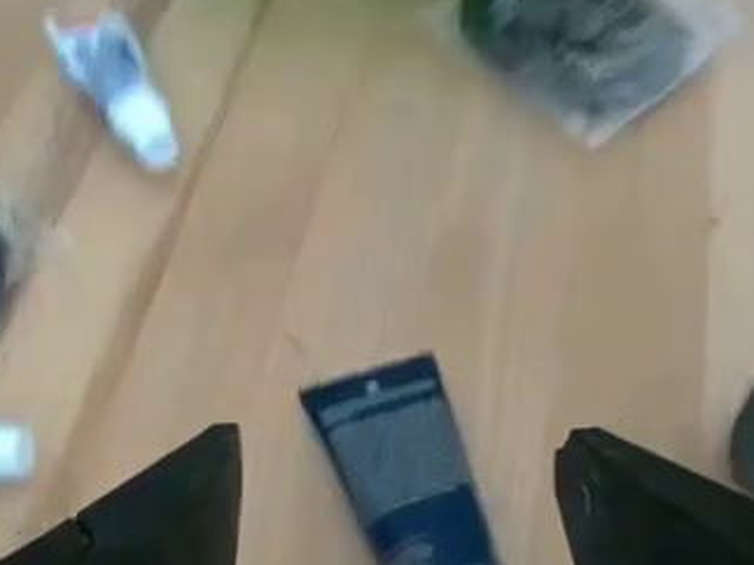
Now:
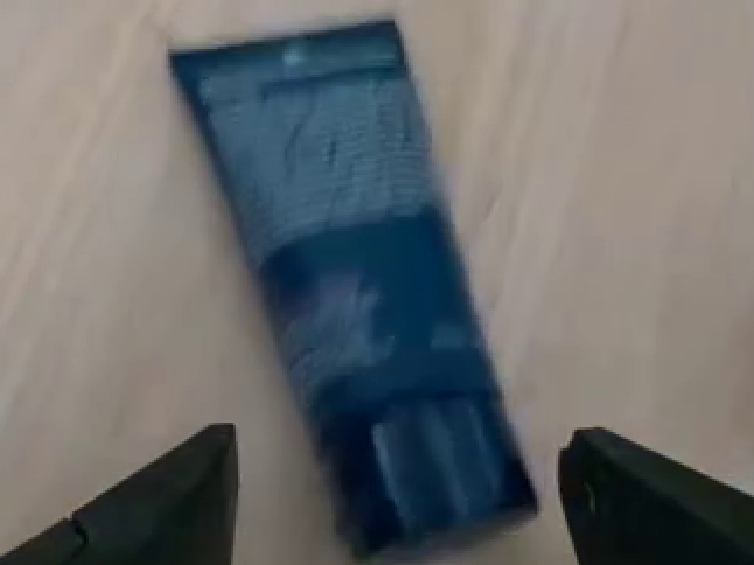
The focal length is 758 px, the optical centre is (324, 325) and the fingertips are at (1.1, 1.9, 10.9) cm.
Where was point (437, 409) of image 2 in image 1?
out of view
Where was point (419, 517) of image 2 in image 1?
out of view
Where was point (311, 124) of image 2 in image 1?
[389, 435]
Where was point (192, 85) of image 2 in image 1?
[315, 413]
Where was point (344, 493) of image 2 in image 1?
out of view
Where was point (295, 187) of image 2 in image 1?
[383, 478]
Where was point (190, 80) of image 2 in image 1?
[313, 410]
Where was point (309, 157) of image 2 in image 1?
[390, 457]
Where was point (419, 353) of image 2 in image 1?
out of view
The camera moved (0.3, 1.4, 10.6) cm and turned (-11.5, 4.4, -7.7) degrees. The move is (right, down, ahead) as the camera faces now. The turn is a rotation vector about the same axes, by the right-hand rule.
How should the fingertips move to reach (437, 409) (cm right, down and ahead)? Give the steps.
Match in image 1: out of view, so can't triangulate
Estimated depth: about 10.4 cm
Right of the camera = (x - centre x) * depth / focal length = (437 - 324) * 10.4 / 758 = 1.6 cm
Down from the camera = (y - centre y) * depth / focal length = (409 - 325) * 10.4 / 758 = 1.2 cm
Offset = (right, down, depth) - fingertips = (1.6, 1.2, 10.4) - (1.1, 1.9, 10.9) = (0.5, -0.7, -0.5) cm
Between the fingers? yes
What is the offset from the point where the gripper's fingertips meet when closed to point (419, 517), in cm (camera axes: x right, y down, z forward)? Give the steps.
Match in image 1: out of view, so can't triangulate
Estimated depth: about 9.9 cm
Right of the camera = (x - centre x) * depth / focal length = (419 - 324) * 9.9 / 758 = 1.2 cm
Down from the camera = (y - centre y) * depth / focal length = (517 - 325) * 9.9 / 758 = 2.5 cm
Offset = (right, down, depth) - fingertips = (1.2, 2.5, 9.9) - (1.1, 1.9, 10.9) = (0.1, 0.6, -1.0) cm
Between the fingers? yes
